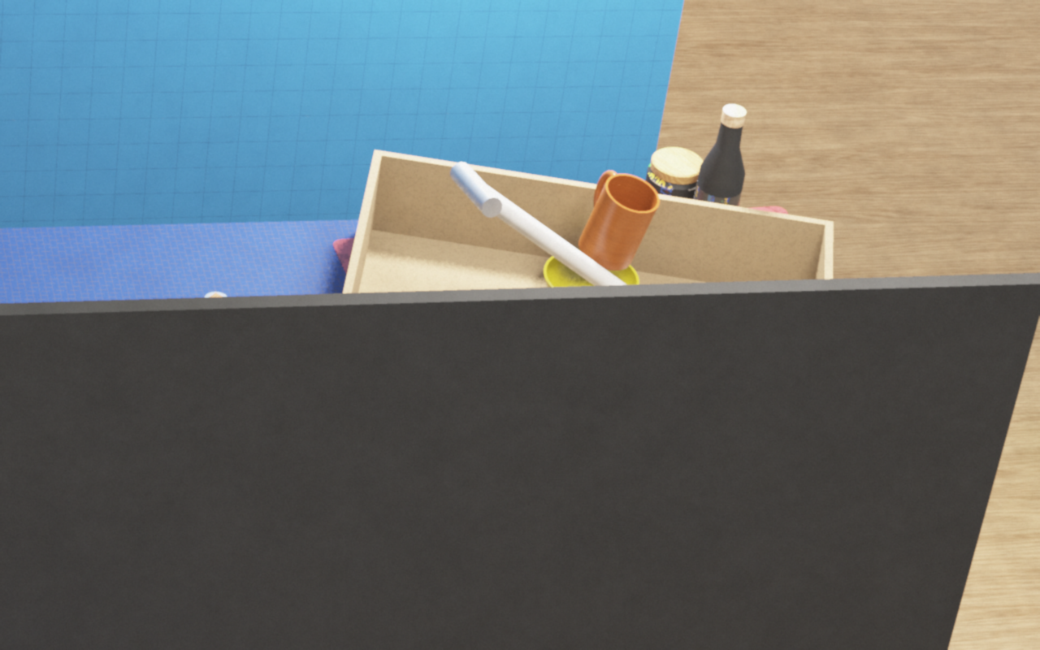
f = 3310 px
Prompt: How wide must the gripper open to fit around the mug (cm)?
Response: 7

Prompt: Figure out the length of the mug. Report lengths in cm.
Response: 12

